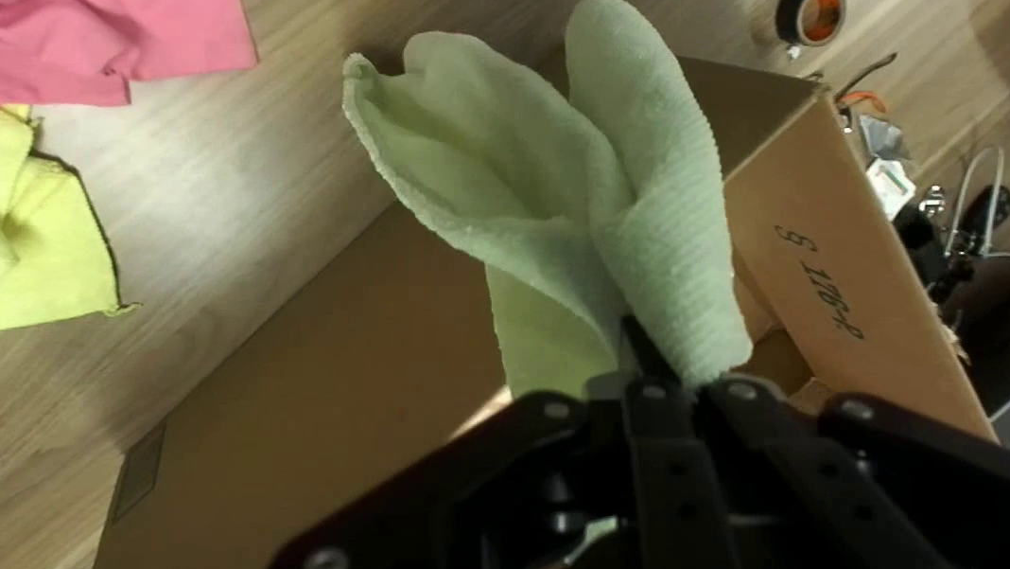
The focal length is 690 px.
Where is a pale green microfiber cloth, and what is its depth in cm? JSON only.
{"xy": [565, 186], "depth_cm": 17.6}
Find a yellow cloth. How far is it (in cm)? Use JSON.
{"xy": [19, 266], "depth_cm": 43.8}
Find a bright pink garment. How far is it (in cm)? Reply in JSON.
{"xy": [78, 6], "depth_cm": 37.6}
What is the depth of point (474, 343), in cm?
32.5
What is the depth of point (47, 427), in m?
0.49
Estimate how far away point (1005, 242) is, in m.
0.77
